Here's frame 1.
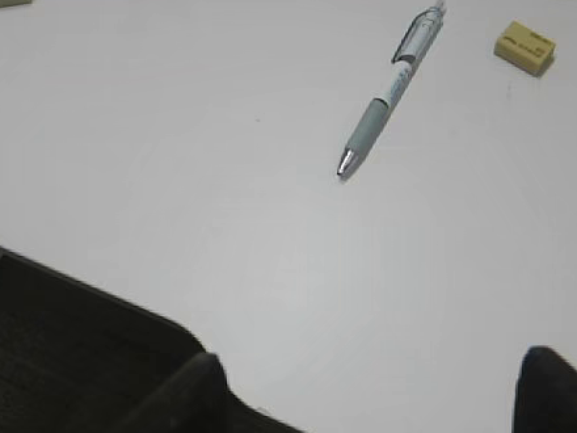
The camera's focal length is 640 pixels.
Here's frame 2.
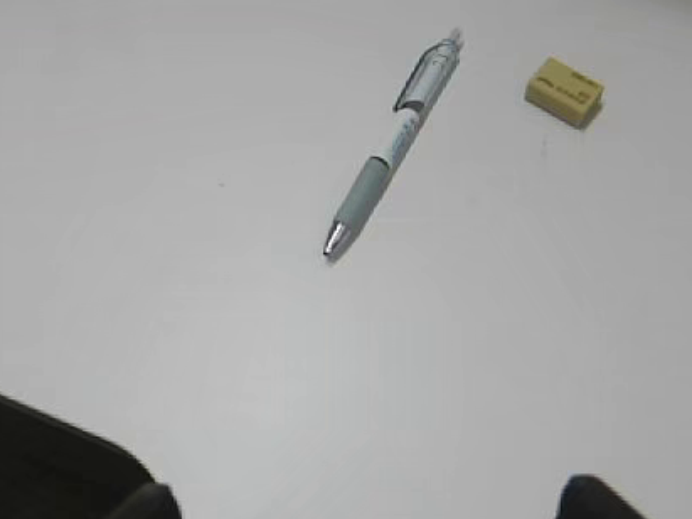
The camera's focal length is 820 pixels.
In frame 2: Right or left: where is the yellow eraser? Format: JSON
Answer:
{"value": "right"}
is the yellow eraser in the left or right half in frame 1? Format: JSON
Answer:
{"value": "right"}
